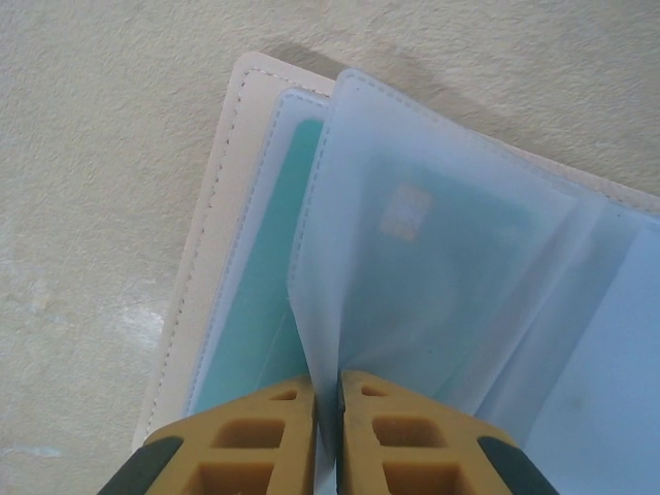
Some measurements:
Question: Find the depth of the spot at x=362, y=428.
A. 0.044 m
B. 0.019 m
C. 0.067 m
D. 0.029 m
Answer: C

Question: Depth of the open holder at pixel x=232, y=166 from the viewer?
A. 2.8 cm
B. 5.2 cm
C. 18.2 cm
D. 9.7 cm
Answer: D

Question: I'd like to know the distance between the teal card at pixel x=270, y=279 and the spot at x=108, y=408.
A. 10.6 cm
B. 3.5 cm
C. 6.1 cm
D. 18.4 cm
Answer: C

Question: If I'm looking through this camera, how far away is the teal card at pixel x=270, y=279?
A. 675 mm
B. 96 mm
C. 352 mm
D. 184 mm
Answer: B

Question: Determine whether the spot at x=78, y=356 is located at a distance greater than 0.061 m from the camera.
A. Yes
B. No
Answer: A

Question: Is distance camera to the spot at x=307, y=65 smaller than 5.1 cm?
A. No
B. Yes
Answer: A

